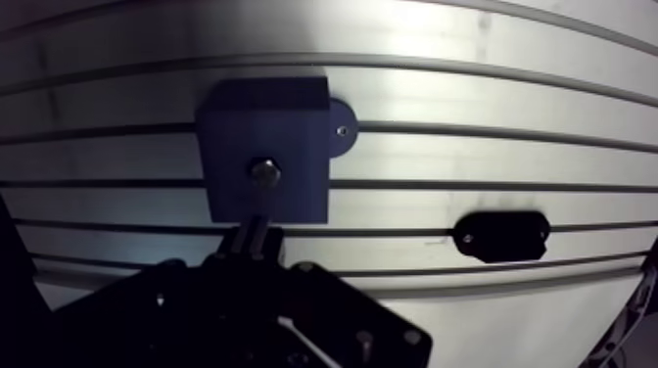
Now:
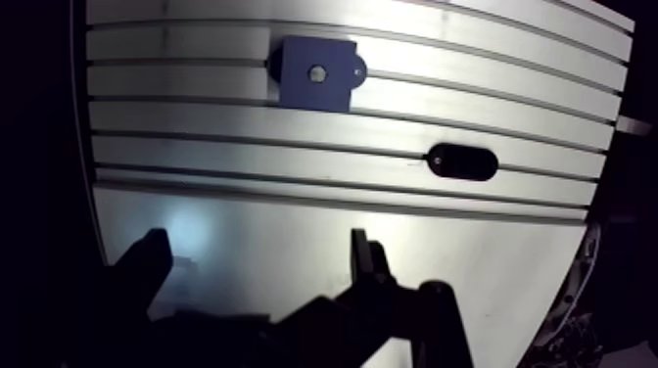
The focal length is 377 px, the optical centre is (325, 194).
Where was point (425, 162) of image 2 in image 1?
[450, 239]
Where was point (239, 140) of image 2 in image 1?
[183, 230]
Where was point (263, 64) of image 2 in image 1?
[192, 128]
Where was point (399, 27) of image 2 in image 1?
[408, 48]
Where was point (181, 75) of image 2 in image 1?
[89, 153]
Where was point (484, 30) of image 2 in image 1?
[545, 43]
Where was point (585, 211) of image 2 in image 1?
[642, 257]
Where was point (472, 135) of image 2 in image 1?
[518, 197]
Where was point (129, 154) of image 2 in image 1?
[62, 245]
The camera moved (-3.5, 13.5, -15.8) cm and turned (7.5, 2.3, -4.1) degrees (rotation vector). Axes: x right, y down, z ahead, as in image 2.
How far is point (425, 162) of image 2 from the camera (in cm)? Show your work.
Match in image 1: (450, 239)
Lens distortion: too large to triangulate
Depth by eye ~ 48.7 cm
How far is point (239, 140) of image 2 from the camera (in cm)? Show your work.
Match in image 1: (183, 230)
Lens distortion: too large to triangulate
Depth by eye ~ 47.6 cm
